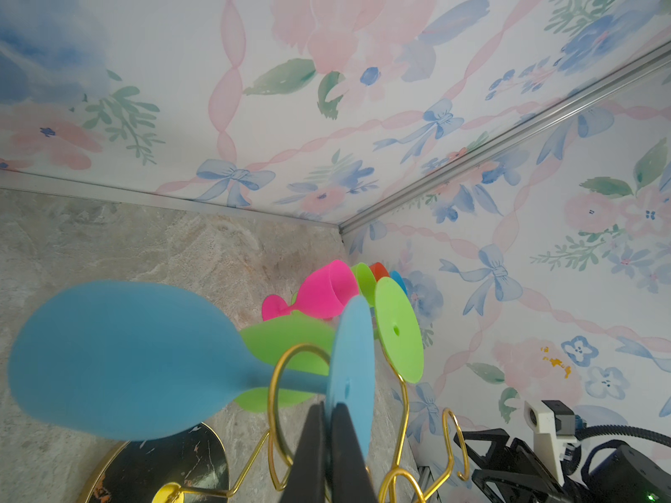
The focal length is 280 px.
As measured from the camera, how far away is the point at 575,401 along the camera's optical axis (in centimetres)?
66.1

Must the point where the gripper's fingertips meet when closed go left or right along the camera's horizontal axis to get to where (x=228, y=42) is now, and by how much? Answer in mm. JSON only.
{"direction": "left", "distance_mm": 103}

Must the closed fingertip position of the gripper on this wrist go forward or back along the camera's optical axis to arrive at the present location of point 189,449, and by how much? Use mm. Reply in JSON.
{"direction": "forward", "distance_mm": 228}

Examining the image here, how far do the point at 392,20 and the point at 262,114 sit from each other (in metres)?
0.186

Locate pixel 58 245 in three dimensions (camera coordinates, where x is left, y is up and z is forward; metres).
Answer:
(0.310, 0.007, 0.306)

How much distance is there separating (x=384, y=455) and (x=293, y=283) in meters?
0.447

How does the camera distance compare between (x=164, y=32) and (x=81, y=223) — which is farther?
(x=81, y=223)

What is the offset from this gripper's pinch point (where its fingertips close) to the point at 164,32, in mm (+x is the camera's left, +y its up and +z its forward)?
(148, 235, 158)

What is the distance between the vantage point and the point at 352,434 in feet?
0.249

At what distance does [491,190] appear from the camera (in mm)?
761

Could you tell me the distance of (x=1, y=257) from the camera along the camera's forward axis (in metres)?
0.267

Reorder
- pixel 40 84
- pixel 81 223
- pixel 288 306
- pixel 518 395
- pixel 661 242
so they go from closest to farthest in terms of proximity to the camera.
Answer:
pixel 40 84
pixel 81 223
pixel 288 306
pixel 661 242
pixel 518 395

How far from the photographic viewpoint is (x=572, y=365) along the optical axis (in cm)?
66.4

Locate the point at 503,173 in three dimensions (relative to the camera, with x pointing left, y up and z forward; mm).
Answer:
(-433, 186, 748)

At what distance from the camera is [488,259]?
2.498 ft

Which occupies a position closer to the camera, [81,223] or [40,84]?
[40,84]

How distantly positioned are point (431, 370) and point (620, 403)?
0.394 meters

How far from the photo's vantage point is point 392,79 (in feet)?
1.367

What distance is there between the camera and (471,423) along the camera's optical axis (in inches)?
30.46

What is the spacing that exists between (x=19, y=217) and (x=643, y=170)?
3.420ft

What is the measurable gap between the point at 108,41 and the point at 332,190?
1.582ft

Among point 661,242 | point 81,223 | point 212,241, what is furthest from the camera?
point 661,242

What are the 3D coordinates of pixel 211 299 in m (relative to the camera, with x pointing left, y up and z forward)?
(0.197, -0.071, 0.440)

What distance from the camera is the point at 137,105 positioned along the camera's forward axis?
301 millimetres

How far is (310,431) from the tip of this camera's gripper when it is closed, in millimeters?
17

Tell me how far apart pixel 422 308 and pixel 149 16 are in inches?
32.09
